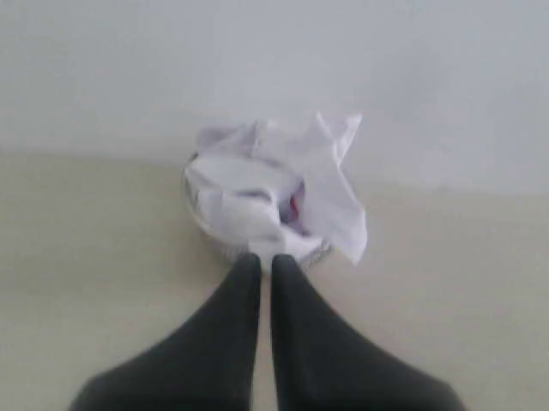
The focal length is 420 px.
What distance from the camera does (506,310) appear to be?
17.40 inches

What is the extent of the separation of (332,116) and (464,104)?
0.20 m

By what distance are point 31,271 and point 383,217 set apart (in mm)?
444

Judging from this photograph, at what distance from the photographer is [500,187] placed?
0.74m

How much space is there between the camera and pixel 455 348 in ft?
1.29

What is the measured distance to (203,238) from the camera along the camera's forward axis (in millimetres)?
523

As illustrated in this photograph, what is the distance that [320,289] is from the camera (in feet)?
1.48

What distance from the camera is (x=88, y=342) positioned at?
37.3 centimetres

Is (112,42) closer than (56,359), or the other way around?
(56,359)

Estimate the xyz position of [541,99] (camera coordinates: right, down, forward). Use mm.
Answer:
(418, -135, 664)

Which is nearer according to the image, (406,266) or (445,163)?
(406,266)

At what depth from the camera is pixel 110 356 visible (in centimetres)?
36.2

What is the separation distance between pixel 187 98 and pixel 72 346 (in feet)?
1.33

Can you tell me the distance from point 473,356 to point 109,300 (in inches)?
13.68

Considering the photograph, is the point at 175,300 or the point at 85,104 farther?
the point at 85,104

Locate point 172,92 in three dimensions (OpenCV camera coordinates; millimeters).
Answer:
(-155, -147, 657)

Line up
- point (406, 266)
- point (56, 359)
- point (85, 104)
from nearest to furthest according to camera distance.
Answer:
point (56, 359) → point (406, 266) → point (85, 104)

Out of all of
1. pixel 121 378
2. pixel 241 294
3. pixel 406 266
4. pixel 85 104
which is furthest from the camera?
pixel 85 104

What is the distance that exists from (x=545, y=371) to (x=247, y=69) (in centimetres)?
51.5

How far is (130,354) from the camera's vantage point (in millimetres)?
367

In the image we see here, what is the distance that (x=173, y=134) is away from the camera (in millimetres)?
692

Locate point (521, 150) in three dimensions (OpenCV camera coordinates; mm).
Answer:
(414, -60, 708)

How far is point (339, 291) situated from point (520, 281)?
22.3 centimetres
